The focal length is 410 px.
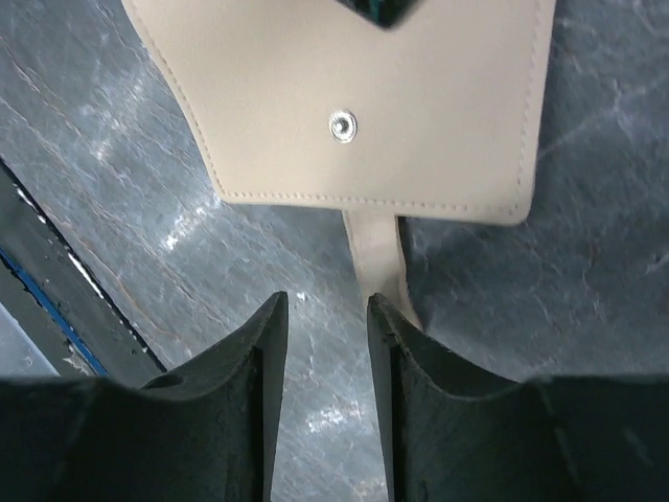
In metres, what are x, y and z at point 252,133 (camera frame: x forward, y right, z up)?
(0.131, -0.026, 0.038)

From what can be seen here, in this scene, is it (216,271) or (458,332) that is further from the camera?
(216,271)

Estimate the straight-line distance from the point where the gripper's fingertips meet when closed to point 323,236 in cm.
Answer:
2.4

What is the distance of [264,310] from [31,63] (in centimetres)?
16.8

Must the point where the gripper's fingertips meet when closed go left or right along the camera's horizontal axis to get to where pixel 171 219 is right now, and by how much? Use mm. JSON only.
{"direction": "left", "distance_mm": 72}

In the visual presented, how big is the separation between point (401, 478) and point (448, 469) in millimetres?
29

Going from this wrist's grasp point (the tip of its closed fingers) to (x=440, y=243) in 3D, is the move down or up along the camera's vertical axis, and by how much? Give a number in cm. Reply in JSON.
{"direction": "up", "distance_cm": 2.1}

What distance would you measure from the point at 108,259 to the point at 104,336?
0.208 ft

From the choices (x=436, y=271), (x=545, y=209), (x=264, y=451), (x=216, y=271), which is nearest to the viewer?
(x=264, y=451)

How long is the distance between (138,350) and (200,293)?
0.269 ft

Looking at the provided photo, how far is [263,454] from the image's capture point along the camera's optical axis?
0.308ft

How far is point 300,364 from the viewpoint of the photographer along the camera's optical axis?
0.19m

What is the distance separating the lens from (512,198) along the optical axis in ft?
0.34

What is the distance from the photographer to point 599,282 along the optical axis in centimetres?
11.7

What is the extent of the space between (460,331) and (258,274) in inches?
3.37

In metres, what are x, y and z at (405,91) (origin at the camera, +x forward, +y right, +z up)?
(0.105, 0.019, 0.041)

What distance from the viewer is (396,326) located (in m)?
0.11

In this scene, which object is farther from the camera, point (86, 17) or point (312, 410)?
point (312, 410)

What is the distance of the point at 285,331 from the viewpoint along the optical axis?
0.14m

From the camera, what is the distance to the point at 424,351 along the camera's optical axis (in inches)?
3.60

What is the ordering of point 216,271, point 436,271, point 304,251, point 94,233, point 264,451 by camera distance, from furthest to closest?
point 94,233, point 216,271, point 304,251, point 436,271, point 264,451

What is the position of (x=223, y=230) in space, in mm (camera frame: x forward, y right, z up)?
(175, -47, 9)

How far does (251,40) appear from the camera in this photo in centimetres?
11.4

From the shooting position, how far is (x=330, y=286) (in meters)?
0.16

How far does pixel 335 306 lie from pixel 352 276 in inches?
0.70

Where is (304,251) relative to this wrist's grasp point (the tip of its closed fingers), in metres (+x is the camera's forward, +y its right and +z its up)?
(0.011, -0.009, 0.018)
